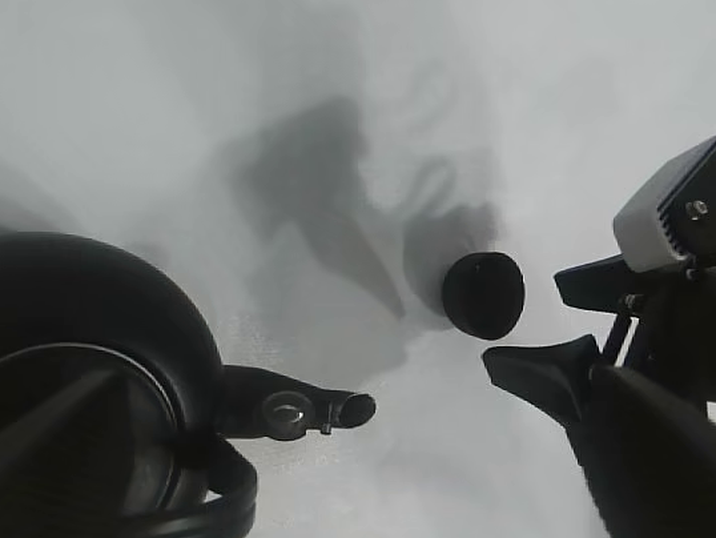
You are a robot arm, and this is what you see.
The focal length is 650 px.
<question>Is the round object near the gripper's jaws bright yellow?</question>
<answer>No, it is black.</answer>
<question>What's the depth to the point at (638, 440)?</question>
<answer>~10.3 cm</answer>
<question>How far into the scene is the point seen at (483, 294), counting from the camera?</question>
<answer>~38.0 cm</answer>
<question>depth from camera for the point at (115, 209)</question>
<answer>~29.1 cm</answer>
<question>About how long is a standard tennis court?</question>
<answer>A standard tennis court is about 23.77 metres (78 feet) long.</answer>
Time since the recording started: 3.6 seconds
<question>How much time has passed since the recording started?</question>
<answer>3.6 seconds have passed since the recording started.</answer>
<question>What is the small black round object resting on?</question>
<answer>It is resting on a pale, whitish-grey surface.</answer>
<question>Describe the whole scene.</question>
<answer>A robot gripper with dark, pointed jaws reaches in from the right over a pale surface with soft shadows on it. A small black round object sits near the jaws. On the left is a large, dark, rounded object with a short part sticking out toward the middle.</answer>
